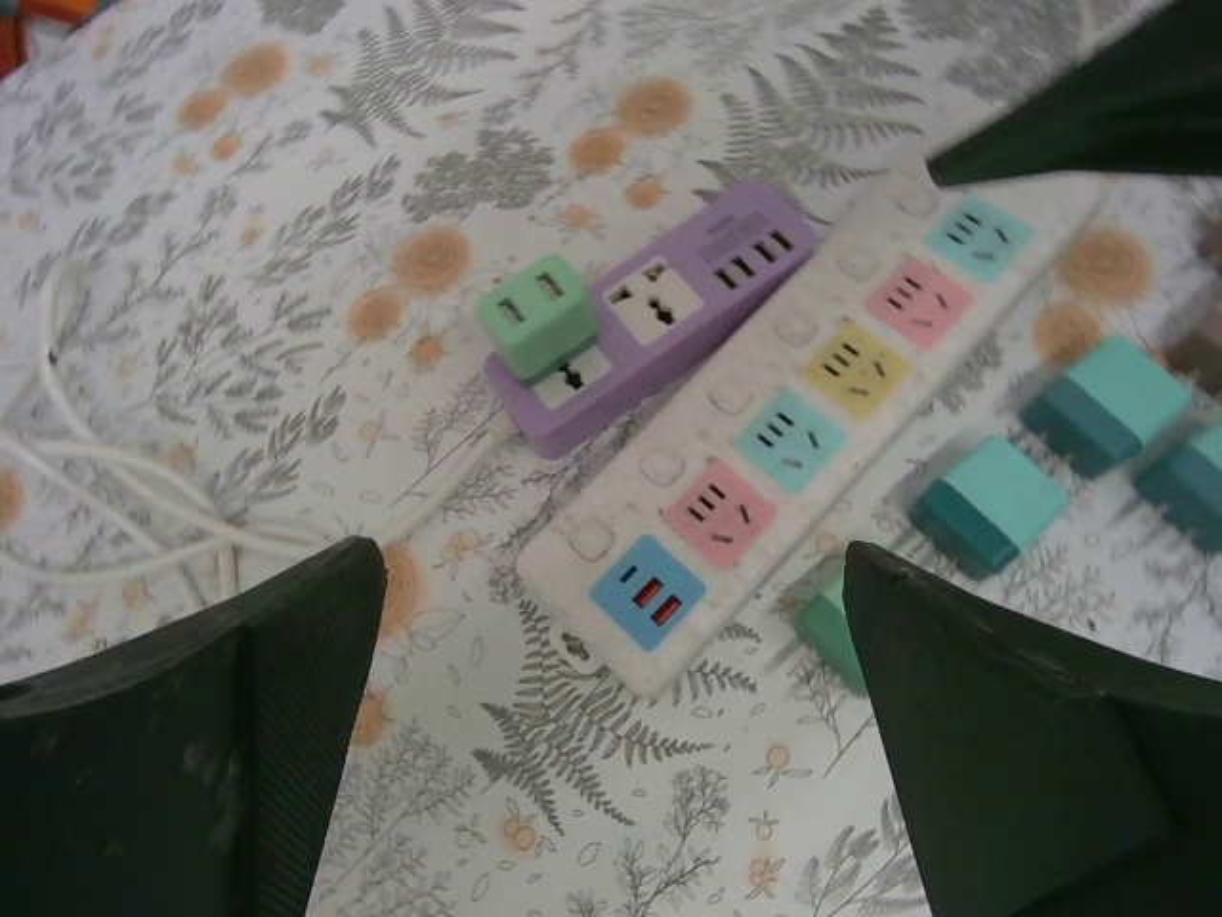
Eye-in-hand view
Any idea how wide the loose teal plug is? ~48 mm
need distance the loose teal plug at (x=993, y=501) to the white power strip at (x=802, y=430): ~78 mm
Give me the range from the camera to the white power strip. ~305 mm
